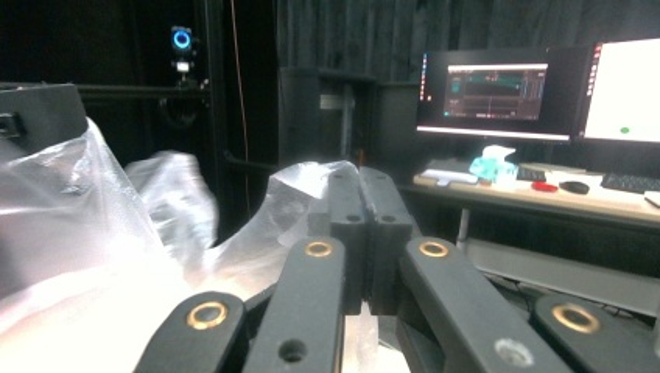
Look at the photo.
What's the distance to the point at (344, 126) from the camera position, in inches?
About 81.3 in
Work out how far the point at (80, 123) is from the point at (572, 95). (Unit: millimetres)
About 1516 mm
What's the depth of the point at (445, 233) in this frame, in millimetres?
About 1752 mm
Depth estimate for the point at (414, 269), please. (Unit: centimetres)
About 6.8 cm
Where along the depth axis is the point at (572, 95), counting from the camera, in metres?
About 1.237 m
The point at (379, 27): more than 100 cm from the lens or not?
Yes
